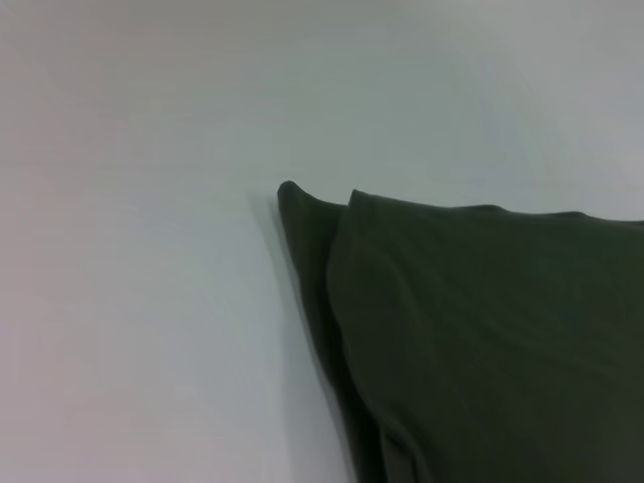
Given the spot at pixel x=528, y=110 and the shirt near x=483, y=342, return the one farther from the camera.
Answer:
The spot at pixel x=528, y=110, I'd say.
How much distance separates the camera from the spot at pixel x=463, y=199 (cm)?
Answer:
Close to 38.9 cm.
Estimate, in the real 3D scene, the distance from the spot at pixel x=599, y=349 to the shirt near x=483, y=342. Measure in cm.
Answer:
My estimate is 6.5 cm.
How far is the spot at pixel x=548, y=266 from where the picture was taken (cm)?
Answer:
Approximately 34.8 cm.
How far back from the lens is the spot at pixel x=640, y=407 (cm)?
Answer:
It's about 28.2 cm away.
What's the camera depth reading for the spot at pixel x=110, y=139 (cm)?
Answer:
It's 34.4 cm away.
